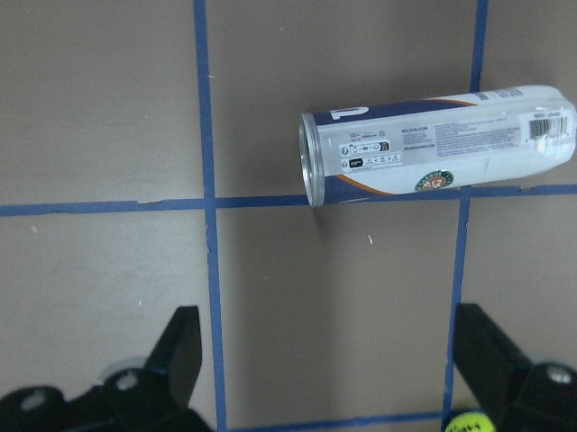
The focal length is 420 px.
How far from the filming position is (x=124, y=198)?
14.51 inches

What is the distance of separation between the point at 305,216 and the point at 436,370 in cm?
21.8

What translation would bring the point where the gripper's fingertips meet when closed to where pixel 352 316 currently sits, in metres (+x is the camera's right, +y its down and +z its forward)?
(0.044, 0.062, 0.256)

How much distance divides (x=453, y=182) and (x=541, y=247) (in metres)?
0.16

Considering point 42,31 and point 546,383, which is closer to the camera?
point 546,383

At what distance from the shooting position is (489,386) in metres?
0.12

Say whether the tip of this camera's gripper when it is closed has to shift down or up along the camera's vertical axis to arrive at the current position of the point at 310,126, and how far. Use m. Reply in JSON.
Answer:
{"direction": "up", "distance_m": 0.104}

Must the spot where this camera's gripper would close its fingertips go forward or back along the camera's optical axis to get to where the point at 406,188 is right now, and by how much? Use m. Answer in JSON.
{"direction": "forward", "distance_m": 0.169}

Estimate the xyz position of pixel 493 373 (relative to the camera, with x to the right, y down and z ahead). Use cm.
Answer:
(5.4, 4.3, 11.5)

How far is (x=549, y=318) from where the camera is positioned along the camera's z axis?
0.44 metres

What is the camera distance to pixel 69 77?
1.124ft

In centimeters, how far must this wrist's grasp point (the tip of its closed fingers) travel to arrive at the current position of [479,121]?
22.3

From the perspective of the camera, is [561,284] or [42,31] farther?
[561,284]

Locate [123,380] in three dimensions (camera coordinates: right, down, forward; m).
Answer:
(-0.040, 0.039, 0.098)

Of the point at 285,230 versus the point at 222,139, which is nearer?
the point at 222,139

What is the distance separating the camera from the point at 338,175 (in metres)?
0.31

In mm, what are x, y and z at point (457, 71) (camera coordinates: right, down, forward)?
(142, -126, 370)

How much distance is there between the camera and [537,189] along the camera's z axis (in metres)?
0.40

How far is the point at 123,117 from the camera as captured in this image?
353 millimetres

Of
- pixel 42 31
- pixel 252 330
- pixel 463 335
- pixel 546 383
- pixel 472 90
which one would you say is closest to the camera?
pixel 546 383

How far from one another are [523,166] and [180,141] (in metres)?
0.28

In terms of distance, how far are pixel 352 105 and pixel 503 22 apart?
5.84 inches

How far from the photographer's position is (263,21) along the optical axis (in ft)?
1.14

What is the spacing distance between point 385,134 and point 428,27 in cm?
12.4

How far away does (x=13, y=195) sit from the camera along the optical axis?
14.16 inches

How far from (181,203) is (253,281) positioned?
0.321 feet

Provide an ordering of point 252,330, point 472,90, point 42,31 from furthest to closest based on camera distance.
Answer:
point 252,330, point 472,90, point 42,31
